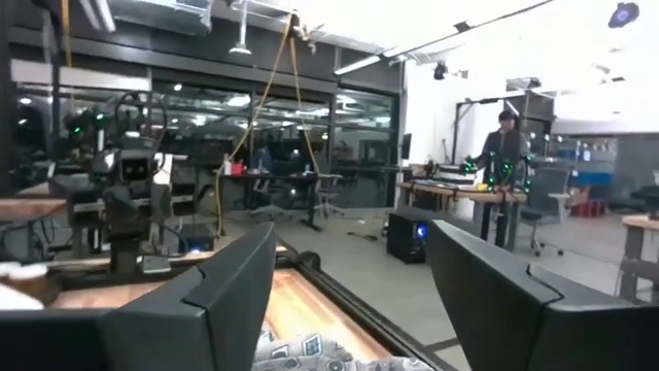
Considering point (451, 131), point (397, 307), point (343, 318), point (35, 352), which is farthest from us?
point (451, 131)

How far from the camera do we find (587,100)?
4.73 m

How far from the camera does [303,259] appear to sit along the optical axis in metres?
0.83

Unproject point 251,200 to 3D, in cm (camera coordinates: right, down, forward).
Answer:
(-107.1, 23.7, 482.1)

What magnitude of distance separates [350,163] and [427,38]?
2.08m

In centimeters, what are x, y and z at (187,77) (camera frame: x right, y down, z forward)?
(-183.5, -140.0, 443.5)

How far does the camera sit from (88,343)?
0.04m

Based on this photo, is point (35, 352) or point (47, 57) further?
point (47, 57)

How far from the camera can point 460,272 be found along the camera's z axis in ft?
0.28

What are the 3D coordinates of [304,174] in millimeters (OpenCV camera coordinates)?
(-324, -132, 4875)

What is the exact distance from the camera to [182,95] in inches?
174.16

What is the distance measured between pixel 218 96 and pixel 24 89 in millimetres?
2028

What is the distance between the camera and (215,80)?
179.07 inches

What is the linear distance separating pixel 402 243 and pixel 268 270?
3.54 m

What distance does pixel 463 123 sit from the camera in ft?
13.28

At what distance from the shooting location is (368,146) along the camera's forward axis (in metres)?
5.32

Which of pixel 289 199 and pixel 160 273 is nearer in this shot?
pixel 160 273

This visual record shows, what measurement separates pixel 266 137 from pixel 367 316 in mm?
4430

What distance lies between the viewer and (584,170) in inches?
189.81

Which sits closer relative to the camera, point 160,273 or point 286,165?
point 160,273

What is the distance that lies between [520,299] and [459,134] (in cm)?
434.7

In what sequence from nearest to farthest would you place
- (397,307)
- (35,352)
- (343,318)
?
1. (35,352)
2. (343,318)
3. (397,307)

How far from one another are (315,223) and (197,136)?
79.24 inches
